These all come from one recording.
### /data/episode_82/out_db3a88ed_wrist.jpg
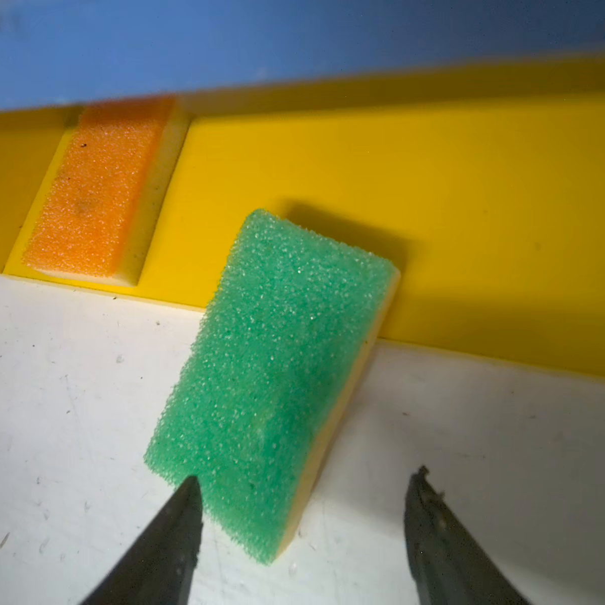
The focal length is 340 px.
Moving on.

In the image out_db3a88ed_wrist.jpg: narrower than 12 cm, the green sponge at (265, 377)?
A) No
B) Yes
B
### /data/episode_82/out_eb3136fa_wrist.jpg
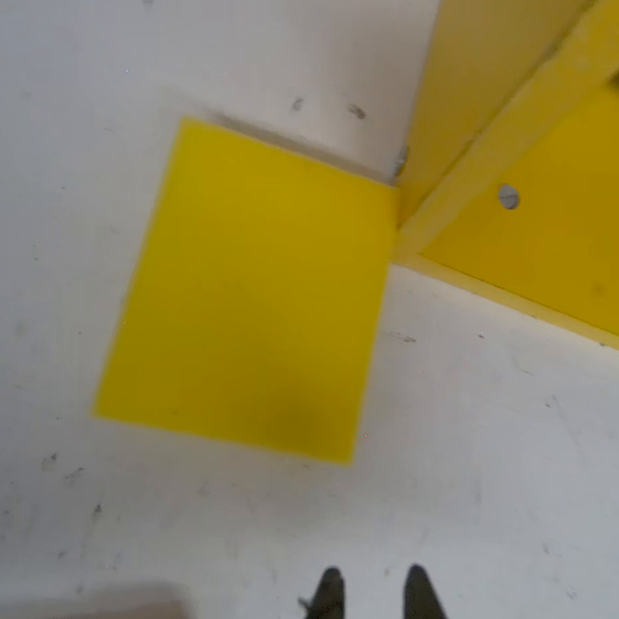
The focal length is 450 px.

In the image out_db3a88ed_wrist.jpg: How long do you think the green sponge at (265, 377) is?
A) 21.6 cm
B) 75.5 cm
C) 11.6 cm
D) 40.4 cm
C
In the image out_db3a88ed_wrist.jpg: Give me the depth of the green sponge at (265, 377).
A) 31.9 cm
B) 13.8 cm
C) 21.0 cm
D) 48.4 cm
B
